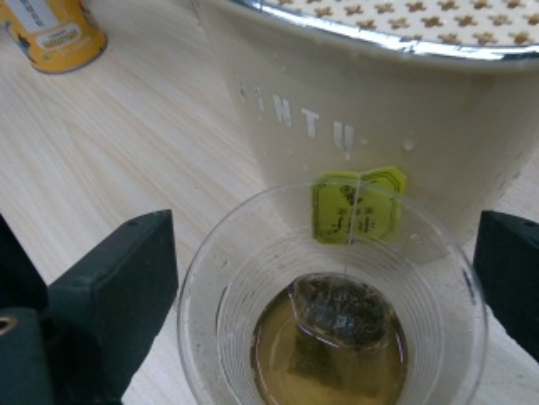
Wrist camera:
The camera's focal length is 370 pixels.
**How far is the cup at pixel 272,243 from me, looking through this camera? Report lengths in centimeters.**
12.0cm.

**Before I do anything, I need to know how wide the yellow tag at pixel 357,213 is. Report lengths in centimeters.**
2.5cm.

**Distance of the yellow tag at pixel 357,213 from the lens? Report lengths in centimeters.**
11.2cm.

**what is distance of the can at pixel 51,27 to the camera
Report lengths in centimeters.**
27.8cm.

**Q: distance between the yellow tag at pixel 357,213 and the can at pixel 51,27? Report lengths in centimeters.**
29.7cm.

